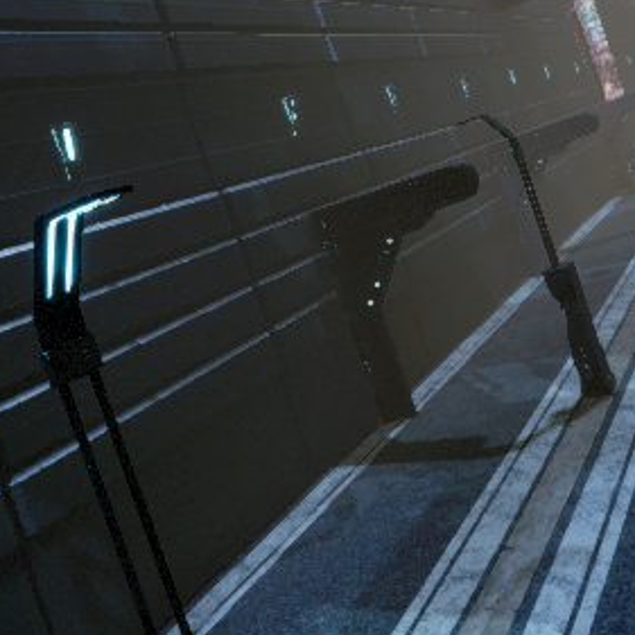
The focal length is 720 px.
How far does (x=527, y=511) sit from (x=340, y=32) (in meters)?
13.3

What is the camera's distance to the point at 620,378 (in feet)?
47.7

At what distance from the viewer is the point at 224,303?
42.6 ft

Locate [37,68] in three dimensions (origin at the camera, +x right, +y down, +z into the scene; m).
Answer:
(-4.30, -3.82, 10.42)

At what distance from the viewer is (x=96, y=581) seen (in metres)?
10.2

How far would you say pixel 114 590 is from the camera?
10444mm

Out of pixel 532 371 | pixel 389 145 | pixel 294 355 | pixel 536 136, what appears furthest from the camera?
pixel 536 136

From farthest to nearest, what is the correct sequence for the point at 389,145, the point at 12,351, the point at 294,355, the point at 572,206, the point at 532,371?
1. the point at 572,206
2. the point at 389,145
3. the point at 532,371
4. the point at 294,355
5. the point at 12,351

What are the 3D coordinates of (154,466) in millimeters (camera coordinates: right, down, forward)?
(-2542, 2242, 11376)

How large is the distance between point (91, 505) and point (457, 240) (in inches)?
570

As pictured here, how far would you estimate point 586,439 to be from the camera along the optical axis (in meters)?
12.5

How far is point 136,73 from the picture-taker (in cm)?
1217

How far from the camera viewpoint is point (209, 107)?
1389 centimetres

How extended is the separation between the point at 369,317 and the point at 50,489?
825cm

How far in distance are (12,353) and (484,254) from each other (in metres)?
17.4

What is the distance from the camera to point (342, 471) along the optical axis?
577 inches

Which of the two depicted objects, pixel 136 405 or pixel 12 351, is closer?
pixel 12 351

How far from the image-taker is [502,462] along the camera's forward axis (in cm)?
1274

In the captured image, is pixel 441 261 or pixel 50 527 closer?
pixel 50 527

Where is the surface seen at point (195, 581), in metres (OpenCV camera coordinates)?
(-1.93, 4.02, 11.68)

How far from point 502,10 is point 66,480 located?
27.9 metres

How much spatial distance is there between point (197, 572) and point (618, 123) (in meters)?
36.2

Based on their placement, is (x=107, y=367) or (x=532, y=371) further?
(x=532, y=371)
